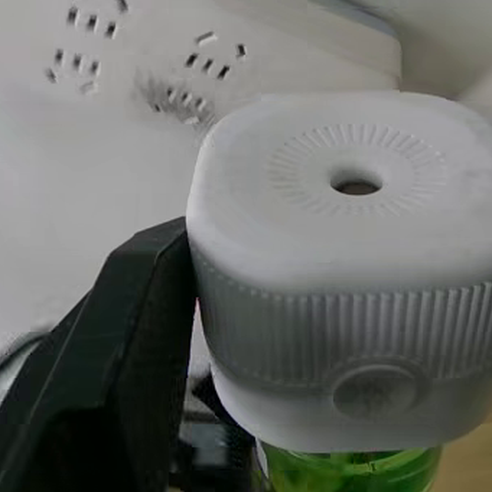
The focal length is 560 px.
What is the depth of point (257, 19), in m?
0.178
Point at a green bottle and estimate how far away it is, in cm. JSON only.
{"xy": [351, 484], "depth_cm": 10.1}
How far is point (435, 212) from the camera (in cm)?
8.2
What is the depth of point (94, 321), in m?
0.067
